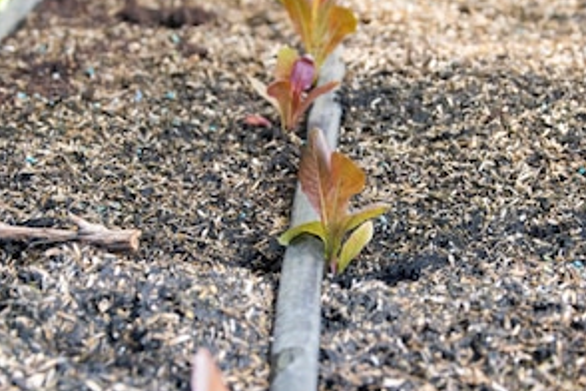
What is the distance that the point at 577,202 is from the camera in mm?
2476

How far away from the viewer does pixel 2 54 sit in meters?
3.41

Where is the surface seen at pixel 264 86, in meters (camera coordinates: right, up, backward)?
(-0.08, 0.31, -3.16)

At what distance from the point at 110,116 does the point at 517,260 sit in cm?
126

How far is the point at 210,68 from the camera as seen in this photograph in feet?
10.9

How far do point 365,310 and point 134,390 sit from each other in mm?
497

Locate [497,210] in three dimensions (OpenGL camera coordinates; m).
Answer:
(0.47, -0.03, -2.47)

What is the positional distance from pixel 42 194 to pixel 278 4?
1605 millimetres

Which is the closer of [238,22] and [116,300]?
[116,300]

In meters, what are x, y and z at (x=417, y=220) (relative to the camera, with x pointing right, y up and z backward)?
(0.28, -0.06, -2.46)

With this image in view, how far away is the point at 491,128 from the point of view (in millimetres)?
2834

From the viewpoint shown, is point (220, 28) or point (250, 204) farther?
point (220, 28)

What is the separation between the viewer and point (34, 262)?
2296mm

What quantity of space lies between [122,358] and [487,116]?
133cm

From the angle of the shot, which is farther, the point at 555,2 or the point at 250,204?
the point at 555,2

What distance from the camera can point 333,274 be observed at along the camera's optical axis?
89.5 inches

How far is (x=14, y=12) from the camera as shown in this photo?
367 cm

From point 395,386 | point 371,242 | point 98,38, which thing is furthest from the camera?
point 98,38

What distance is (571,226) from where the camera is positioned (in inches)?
94.2

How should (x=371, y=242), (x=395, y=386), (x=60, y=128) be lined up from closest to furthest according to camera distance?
(x=395, y=386)
(x=371, y=242)
(x=60, y=128)

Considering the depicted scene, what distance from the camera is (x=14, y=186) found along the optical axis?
8.64ft

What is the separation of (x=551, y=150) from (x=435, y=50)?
0.77 meters

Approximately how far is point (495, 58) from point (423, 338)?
1.45 meters
